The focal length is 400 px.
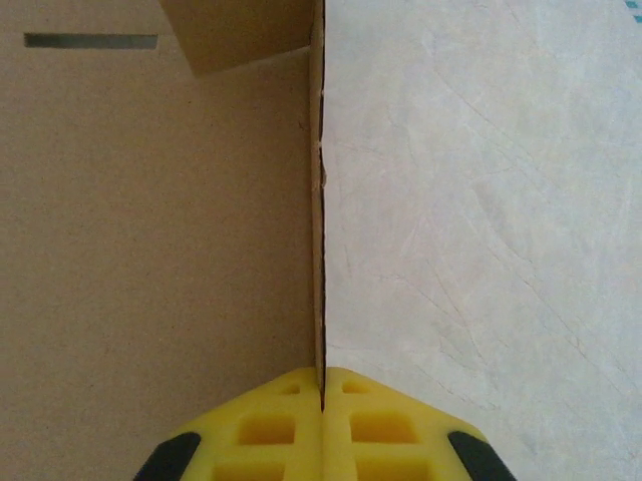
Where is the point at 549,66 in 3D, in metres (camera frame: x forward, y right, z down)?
(0.225, 0.134, -0.101)

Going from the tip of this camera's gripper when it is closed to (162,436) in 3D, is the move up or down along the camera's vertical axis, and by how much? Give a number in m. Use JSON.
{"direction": "down", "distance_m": 0.028}

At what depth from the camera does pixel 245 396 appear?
7.6 centimetres

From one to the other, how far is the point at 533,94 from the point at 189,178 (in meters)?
0.194

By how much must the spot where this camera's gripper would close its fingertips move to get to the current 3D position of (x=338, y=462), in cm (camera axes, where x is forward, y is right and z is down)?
(-3.7, 0.2, -0.3)

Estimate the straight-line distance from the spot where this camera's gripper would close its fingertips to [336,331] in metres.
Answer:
0.073

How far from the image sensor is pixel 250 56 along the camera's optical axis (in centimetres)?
14.0

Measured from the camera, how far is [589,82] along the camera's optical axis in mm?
236

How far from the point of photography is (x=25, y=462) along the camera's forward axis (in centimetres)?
12.0

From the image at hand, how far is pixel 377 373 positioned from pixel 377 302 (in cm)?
3.1

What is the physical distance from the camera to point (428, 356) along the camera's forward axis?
0.180m

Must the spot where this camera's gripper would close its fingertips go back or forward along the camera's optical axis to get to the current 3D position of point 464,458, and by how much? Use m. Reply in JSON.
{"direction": "back", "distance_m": 0.036}

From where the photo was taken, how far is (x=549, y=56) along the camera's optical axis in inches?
8.87

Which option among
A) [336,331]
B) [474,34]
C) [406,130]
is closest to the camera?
[336,331]

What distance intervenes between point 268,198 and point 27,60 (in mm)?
93

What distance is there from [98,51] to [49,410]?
121 mm

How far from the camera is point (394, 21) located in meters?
0.189

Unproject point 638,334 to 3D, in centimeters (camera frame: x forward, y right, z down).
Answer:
(23.3, 19.2, 5.5)

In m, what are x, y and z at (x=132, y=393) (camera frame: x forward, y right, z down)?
(0.126, -0.059, 0.049)

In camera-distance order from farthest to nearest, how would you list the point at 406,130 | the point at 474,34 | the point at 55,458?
the point at 474,34 > the point at 406,130 > the point at 55,458

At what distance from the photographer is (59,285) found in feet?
0.416

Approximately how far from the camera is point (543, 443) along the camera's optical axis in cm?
20.0

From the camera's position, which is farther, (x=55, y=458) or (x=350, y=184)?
(x=350, y=184)

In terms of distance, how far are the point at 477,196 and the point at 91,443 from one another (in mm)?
191

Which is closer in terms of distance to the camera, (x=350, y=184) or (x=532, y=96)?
(x=350, y=184)

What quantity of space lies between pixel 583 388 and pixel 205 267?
0.213 meters

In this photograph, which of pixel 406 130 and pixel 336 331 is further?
pixel 406 130
